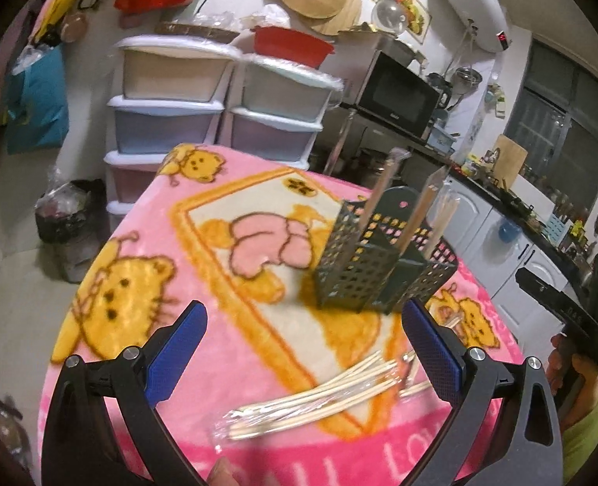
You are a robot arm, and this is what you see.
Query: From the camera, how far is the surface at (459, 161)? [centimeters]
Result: Its depth is about 171.0 cm.
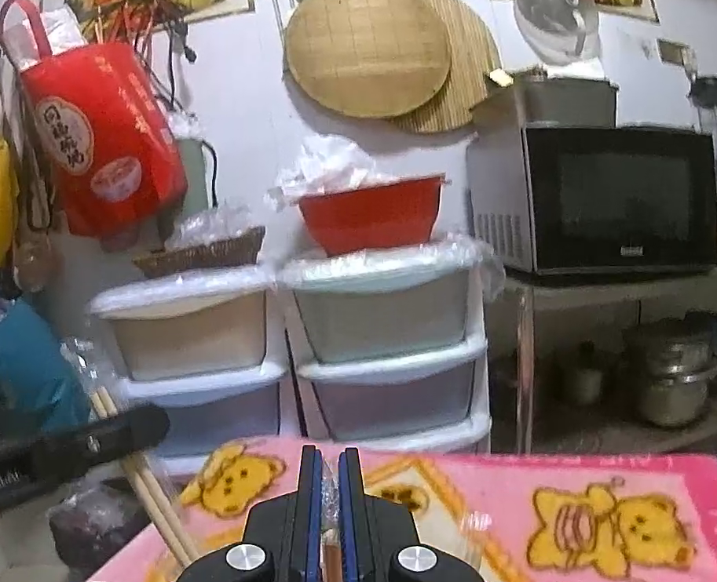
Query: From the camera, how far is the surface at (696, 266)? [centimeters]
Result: Its depth is about 73.7 cm.
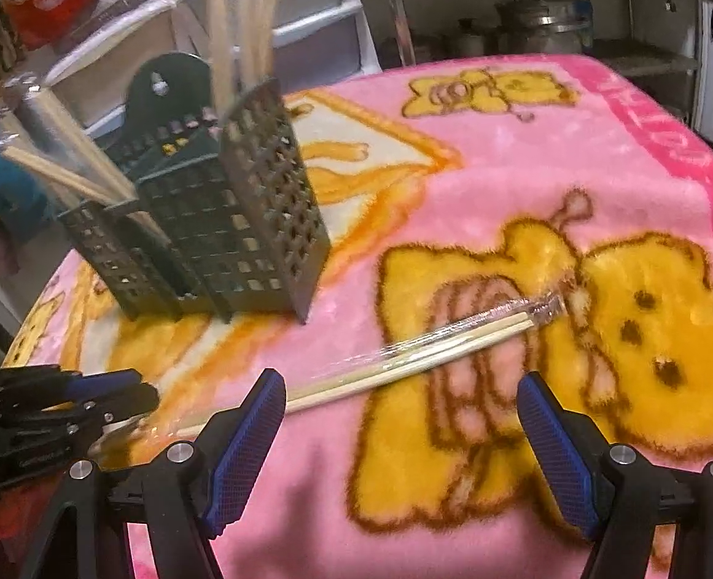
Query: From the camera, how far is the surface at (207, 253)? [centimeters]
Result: Its depth is about 19.5 cm.
